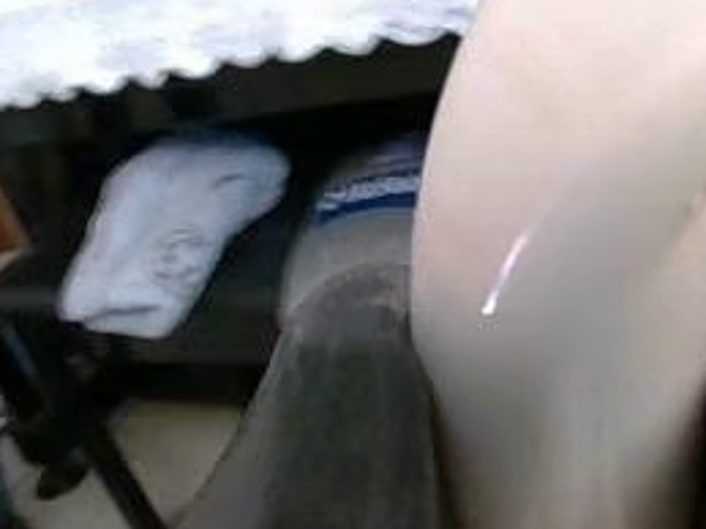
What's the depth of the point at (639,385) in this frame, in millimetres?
Roughly 68 mm.
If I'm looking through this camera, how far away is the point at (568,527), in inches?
Looks like 3 in.
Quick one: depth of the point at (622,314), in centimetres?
Estimated at 6 cm.
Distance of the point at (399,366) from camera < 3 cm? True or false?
false
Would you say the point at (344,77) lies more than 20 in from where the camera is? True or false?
true
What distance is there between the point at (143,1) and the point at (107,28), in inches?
About 2 in apart.
